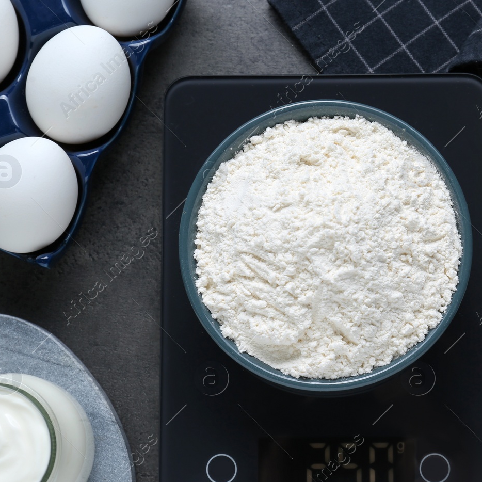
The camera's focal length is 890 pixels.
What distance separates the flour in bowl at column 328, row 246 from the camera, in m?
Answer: The depth is 0.366 metres.
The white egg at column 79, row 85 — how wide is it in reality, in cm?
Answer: About 5.0 centimetres across.
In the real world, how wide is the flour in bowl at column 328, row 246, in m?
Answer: Approximately 0.113 metres.
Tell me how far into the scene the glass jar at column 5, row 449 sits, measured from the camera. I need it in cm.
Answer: 42.2 centimetres from the camera.
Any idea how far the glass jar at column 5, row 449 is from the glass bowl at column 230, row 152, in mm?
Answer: About 176 millimetres, straight-line.
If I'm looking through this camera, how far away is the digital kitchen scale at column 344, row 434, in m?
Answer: Somewhere near 0.443 metres.
